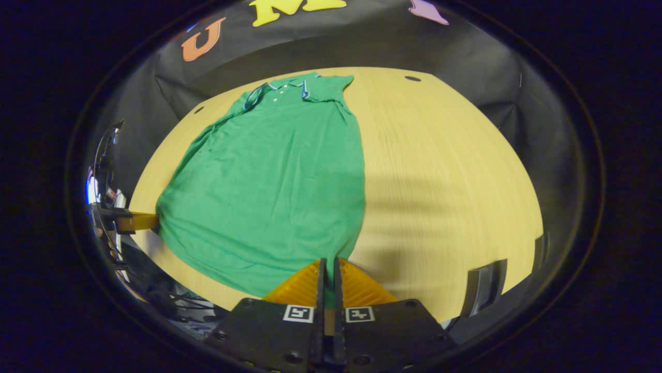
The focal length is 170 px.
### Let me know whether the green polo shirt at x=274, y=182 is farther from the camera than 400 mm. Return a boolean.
false

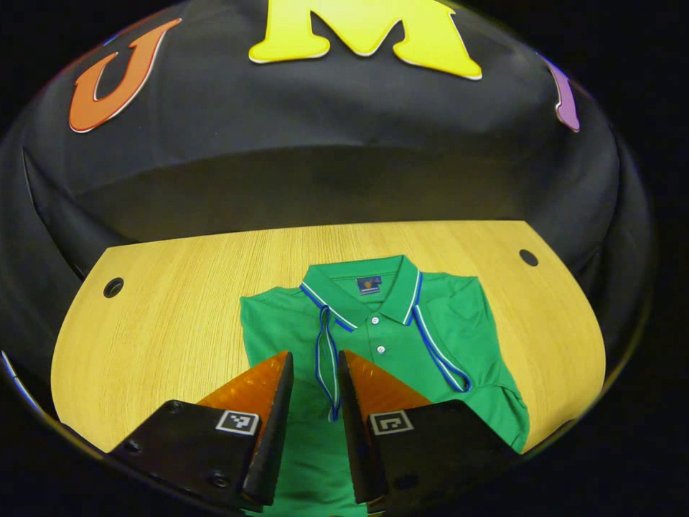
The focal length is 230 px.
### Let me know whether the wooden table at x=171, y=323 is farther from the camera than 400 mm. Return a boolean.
false

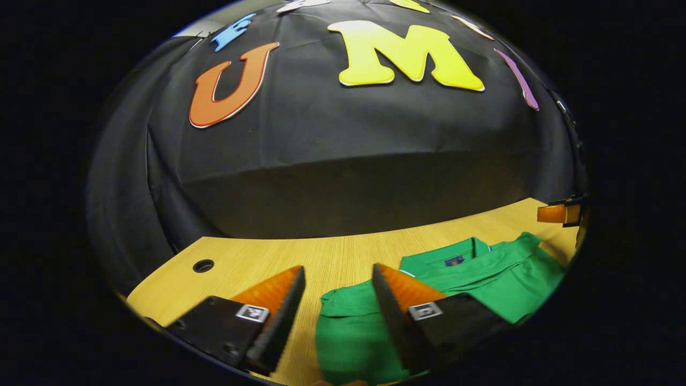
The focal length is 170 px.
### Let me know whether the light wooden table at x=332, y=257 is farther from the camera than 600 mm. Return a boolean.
false

